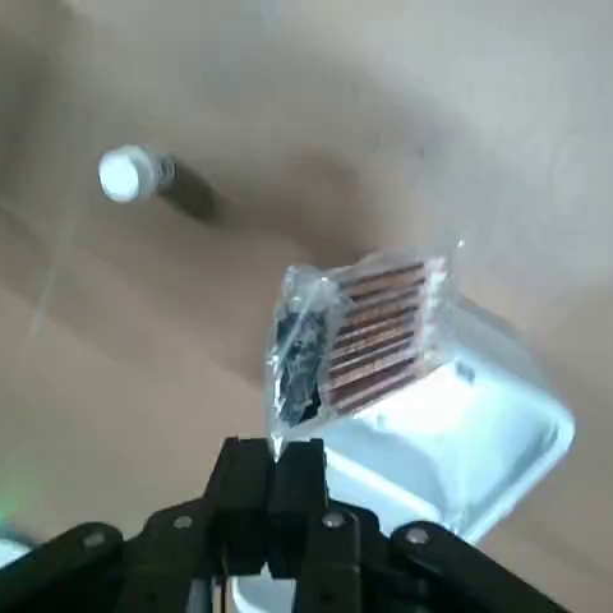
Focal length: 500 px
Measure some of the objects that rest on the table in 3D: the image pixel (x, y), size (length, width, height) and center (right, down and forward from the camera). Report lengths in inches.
- bottle with white cap: [128, 174], [2.7, 1.4, 2.4], [-4.2, -3.4, 14.3] in

